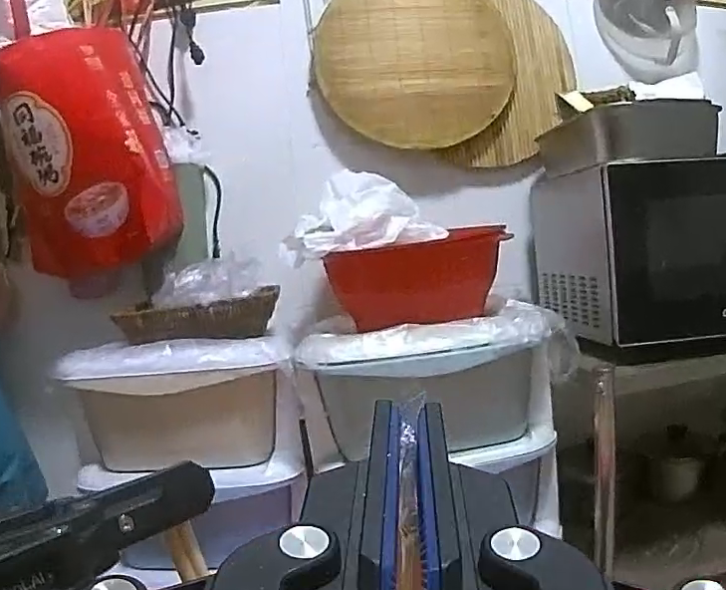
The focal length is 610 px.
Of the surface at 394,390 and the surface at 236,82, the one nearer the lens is the surface at 394,390.
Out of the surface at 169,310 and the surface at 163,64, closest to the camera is the surface at 169,310.
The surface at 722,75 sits 114.8 cm from the camera.
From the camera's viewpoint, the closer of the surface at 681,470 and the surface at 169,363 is the surface at 169,363.
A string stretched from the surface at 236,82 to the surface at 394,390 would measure 66.5 cm.
